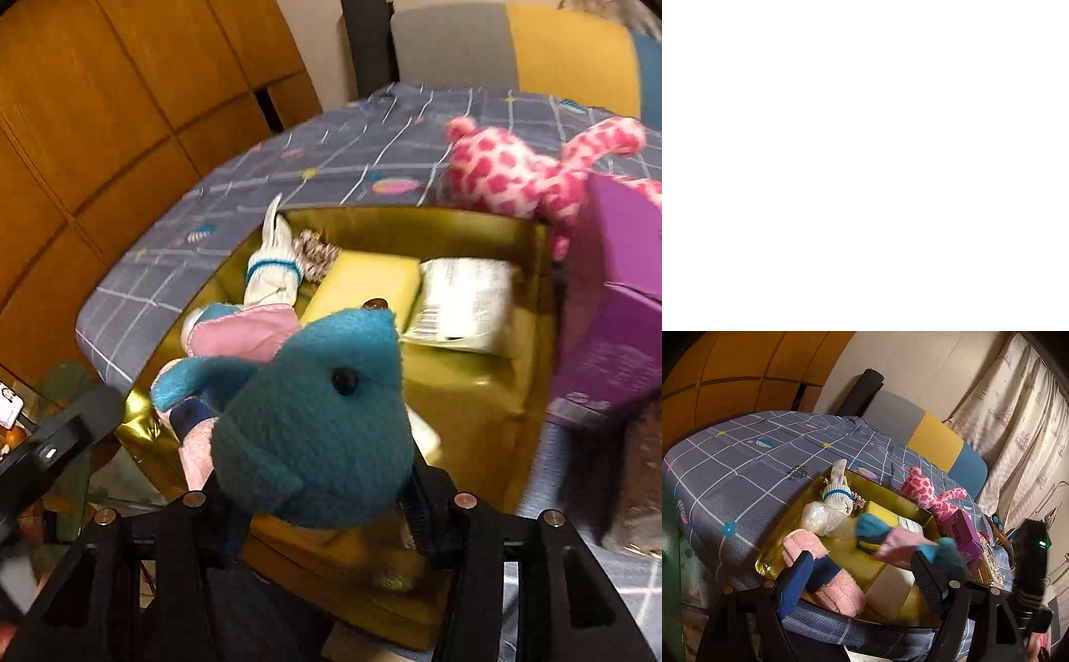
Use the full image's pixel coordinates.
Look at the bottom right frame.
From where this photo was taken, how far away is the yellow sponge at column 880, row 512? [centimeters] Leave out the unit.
30.8
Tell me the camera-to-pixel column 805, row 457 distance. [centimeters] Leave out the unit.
39.4
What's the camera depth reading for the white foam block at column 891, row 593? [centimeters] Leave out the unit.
20.4
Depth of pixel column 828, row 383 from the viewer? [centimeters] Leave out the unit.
105.1
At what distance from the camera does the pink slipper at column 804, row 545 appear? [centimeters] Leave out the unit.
17.1
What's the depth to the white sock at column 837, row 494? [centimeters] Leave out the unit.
27.1
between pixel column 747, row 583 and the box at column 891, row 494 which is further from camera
box at column 891, row 494
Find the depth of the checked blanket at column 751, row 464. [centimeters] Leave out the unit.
27.7
